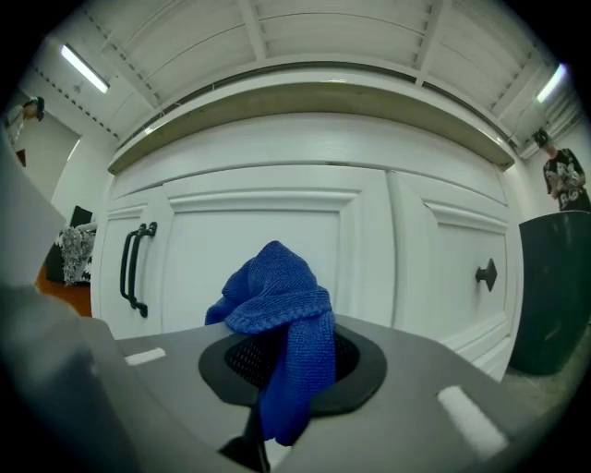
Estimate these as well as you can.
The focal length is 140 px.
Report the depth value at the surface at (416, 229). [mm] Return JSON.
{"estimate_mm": 102}
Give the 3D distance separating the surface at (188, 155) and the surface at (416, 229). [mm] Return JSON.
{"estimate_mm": 288}
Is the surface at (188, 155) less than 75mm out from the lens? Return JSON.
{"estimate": false}
